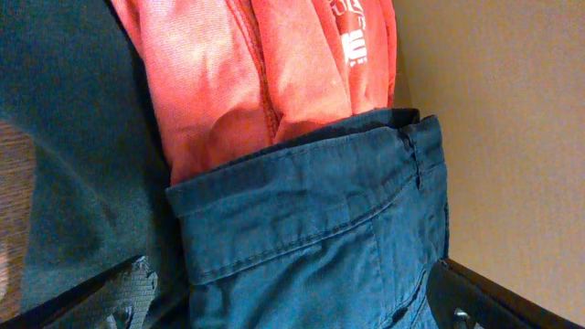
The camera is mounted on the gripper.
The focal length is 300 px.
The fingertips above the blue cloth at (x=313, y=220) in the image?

no

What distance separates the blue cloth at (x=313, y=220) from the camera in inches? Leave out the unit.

5

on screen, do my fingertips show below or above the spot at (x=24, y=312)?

above

